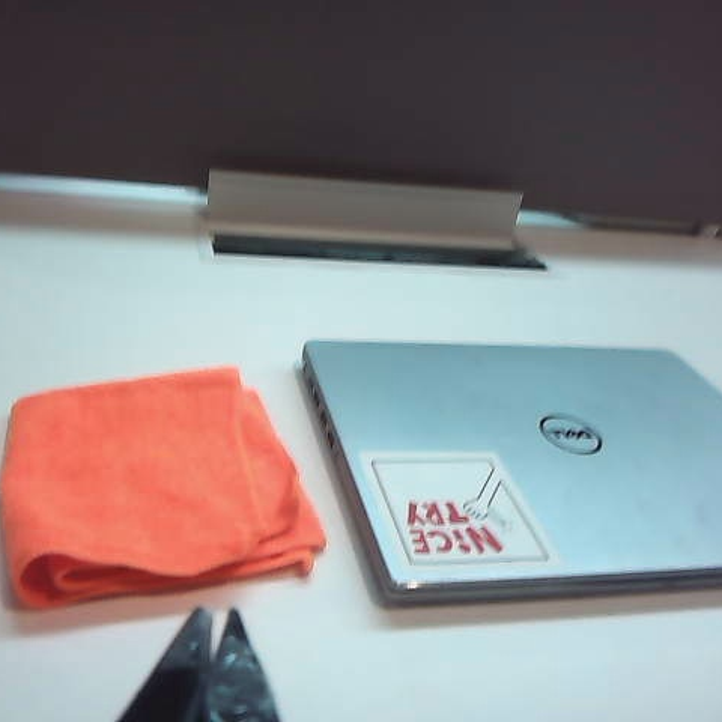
L/R offset from the jaws to the sticker (meters; positive means right): +0.104
the orange rag forward separation from the fingertips along the gripper's pointing direction (meters): 0.234
end effector lateral offset to the orange rag (meters; positive means right): -0.064
claw tip to the laptop distance (meters): 0.351
jaw tips to the sticker forward along the gripper's axis (meters): 0.233
